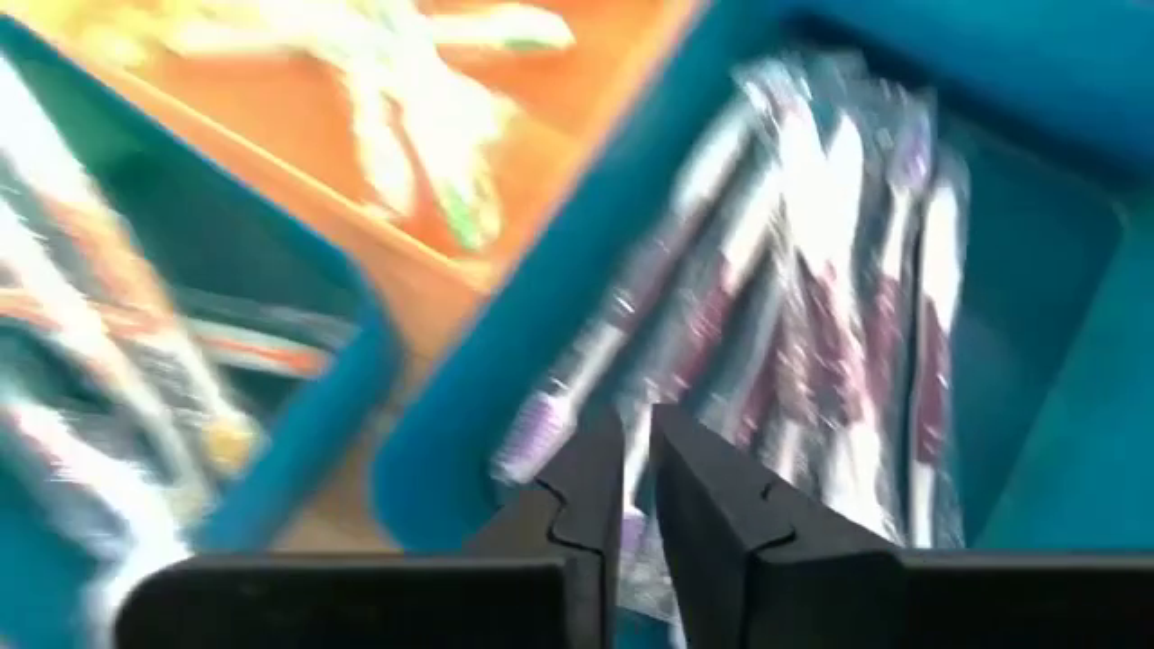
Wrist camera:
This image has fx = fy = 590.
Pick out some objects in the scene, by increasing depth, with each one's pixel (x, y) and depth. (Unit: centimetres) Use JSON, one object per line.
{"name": "wrapped toothbrush", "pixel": [114, 507], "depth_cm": 15.3}
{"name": "wrapped toothbrush", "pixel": [76, 242], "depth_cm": 18.3}
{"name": "wrapped toothbrush", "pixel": [934, 509], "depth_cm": 19.3}
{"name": "wrapped toothbrush", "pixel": [549, 417], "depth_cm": 20.1}
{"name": "wrapped toothbrush", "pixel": [889, 309], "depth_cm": 20.1}
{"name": "blue plastic bin", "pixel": [208, 231], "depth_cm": 21.0}
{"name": "wrapped toothbrush", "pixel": [260, 345], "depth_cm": 21.1}
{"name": "wrapped toothbrush", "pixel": [823, 148], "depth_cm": 21.3}
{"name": "wrapped toothbrush", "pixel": [714, 274], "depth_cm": 21.6}
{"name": "blue plastic bin", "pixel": [1048, 105], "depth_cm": 21.9}
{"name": "wrapped toothbrush", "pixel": [505, 27], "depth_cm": 24.7}
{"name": "orange plastic bin", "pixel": [280, 125], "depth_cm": 24.9}

